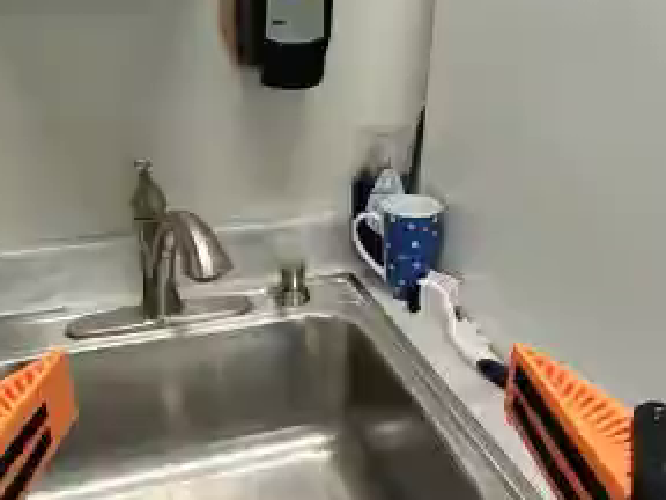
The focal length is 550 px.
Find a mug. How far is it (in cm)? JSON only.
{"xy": [410, 218], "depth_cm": 77.6}
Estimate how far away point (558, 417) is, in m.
0.145
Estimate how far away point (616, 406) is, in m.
0.144
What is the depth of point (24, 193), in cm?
78.2
